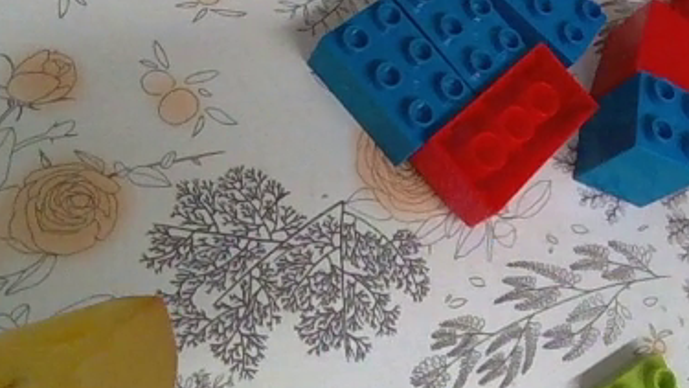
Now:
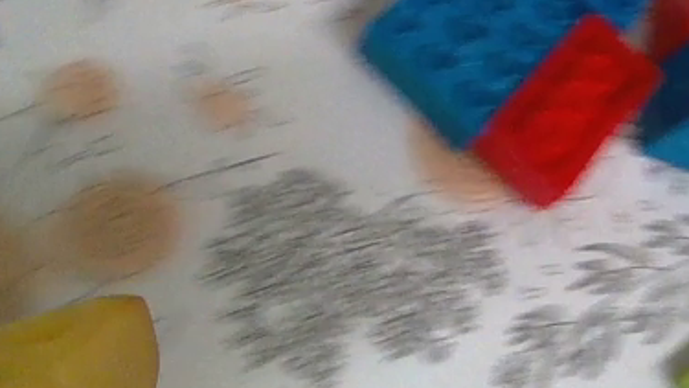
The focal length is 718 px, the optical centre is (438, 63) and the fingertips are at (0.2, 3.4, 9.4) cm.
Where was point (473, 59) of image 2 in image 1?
[421, 78]
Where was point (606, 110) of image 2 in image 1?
[544, 136]
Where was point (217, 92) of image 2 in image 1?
[174, 89]
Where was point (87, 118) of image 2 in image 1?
[47, 104]
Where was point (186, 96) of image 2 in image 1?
[144, 91]
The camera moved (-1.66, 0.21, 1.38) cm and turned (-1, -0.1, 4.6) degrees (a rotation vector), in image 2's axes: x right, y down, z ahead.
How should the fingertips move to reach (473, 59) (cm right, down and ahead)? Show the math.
Same point in image 1: (421, 78)
Lens distortion: small
With the camera's turn undone = (421, 78) rotated by (1, 0.1, -4.6) degrees = (423, 67)
Disparity in x = 423 - 473 = -50 px
Pixels from centre = 423 - 438 = -15 px
Depth = (focal length * move right - pixels from centre * move ahead) / disparity = (718 * (-1.66) - (-15) * 1.38) / (-50) = (-1191.88 - (-20.7)) / (-50) = -1171.18 / (-50) = 23.4 cm
Right of the camera = (x - centre x) * depth / focal length = (473 - 438) * 23.4 / 718 = 1.1 cm
Down from the camera = (y - centre y) * depth / focal length = (59 - 63) * 23.4 / 718 = -0.1 cm
From the fingertips = (right, down, depth) - fingertips = (1.1, -0.1, 23.4) - (0.2, 3.4, 9.4) = (0.9, -3.5, 14.0) cm
Between the fingers? no
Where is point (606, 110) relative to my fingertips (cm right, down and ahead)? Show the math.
Same point in image 1: (544, 136)
Lens distortion: small
With the camera's turn undone = (544, 136) rotated by (1, 0.1, -4.6) degrees = (550, 115)
Disparity in x = 550 - 606 = -56 px
Pixels from centre = 550 - 438 = 112 px
Depth = (focal length * move right - pixels from centre * move ahead) / disparity = (718 * (-1.66) - 112 * 1.38) / (-56) = (-1191.88 - 154.56) / (-56) = -1346.44 / (-56) = 24.0 cm
Right of the camera = (x - centre x) * depth / focal length = (606 - 438) * 24.0 / 718 = 5.6 cm
Down from the camera = (y - centre y) * depth / focal length = (110 - 63) * 24.0 / 718 = 1.6 cm
From the fingertips = (right, down, depth) - fingertips = (5.6, 1.6, 24.0) - (0.2, 3.4, 9.4) = (5.4, -1.8, 14.6) cm
Between the fingers? no
